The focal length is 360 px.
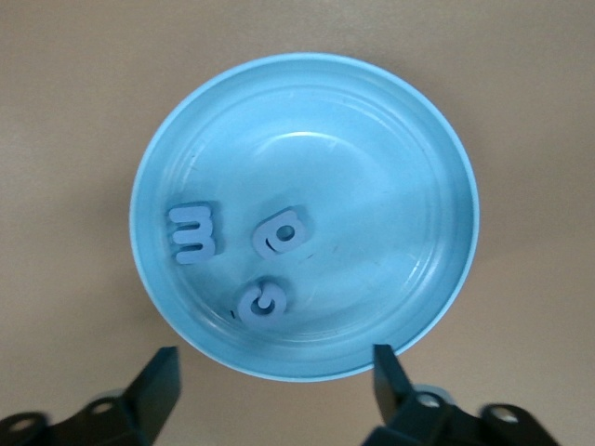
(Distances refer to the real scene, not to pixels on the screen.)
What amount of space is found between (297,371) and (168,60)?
0.205m

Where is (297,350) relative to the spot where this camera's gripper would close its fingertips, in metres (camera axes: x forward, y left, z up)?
(0.080, -0.009, -0.026)

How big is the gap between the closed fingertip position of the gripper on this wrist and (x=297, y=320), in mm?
80

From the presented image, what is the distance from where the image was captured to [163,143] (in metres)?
0.190

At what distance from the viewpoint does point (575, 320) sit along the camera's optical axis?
25.5cm

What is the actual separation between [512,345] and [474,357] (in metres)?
0.028

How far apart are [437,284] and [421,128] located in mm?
96

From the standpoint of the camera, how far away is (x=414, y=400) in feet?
0.353

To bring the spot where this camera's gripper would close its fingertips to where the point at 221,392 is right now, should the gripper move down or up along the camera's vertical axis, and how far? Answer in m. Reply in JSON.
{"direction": "down", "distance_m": 0.067}

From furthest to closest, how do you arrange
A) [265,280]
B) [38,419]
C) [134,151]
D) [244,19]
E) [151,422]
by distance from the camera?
[265,280]
[134,151]
[244,19]
[151,422]
[38,419]

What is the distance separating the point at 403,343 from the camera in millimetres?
229

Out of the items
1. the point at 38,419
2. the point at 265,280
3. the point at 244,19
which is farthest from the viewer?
the point at 265,280

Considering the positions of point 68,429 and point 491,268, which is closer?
point 68,429

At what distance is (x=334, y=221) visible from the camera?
22.4 cm

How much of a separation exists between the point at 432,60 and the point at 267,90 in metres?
0.094

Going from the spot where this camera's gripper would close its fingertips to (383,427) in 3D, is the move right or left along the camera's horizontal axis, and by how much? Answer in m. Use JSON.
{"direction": "right", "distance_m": 0.032}

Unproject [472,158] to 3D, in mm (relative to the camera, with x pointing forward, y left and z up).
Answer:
(217, -105, 40)

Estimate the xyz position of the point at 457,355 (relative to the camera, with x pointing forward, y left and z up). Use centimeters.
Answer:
(26.3, -11.6, -9.6)

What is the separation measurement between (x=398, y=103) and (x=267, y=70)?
0.070 meters

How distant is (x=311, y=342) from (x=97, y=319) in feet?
0.487

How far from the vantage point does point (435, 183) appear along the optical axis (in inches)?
8.18

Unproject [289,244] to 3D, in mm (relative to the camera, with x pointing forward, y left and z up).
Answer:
(224, 6, -13)

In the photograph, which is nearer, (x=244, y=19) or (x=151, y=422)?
(x=151, y=422)

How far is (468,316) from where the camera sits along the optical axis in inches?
9.92

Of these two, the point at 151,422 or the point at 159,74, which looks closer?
the point at 151,422

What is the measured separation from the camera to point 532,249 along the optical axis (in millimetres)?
237

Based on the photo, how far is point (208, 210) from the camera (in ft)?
0.703
